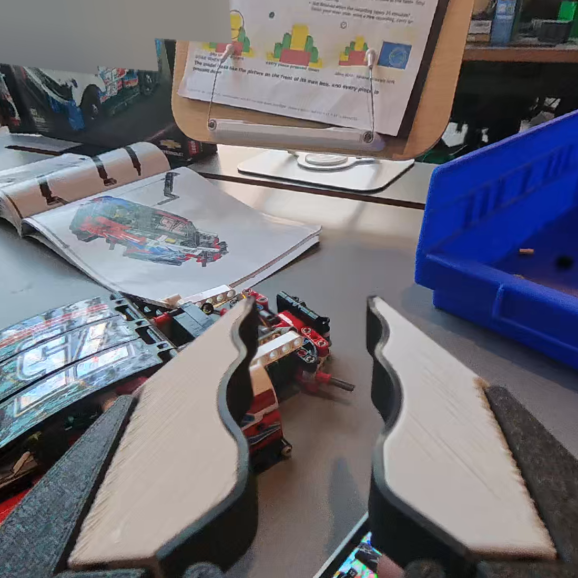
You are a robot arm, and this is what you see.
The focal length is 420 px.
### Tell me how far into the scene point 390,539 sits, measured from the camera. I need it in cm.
6.8 cm

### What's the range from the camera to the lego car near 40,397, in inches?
6.6 in

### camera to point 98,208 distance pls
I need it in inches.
18.2 in

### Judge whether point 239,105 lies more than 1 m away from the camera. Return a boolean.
false

